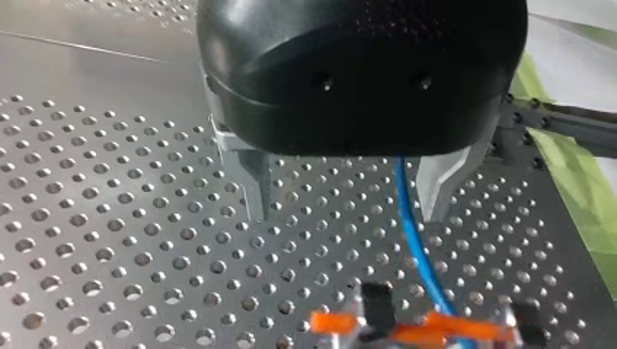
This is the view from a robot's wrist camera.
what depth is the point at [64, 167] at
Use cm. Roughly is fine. 27
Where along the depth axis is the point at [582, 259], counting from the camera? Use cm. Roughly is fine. 32
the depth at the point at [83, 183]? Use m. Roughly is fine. 0.27
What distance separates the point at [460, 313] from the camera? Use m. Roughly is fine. 0.27
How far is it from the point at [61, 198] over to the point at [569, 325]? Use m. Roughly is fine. 0.32
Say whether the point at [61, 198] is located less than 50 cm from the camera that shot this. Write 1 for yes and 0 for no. 1
